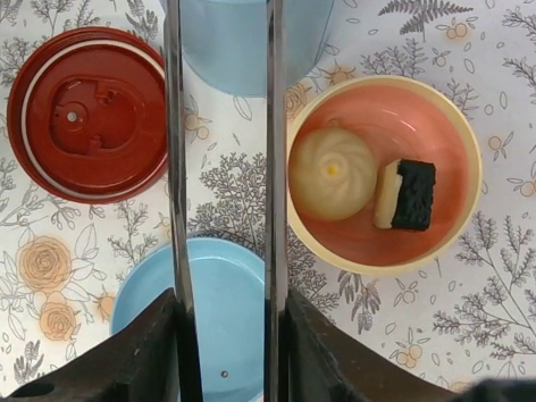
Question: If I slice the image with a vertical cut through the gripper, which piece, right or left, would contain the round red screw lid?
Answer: left

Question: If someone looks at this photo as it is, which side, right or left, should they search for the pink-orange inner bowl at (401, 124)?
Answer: right

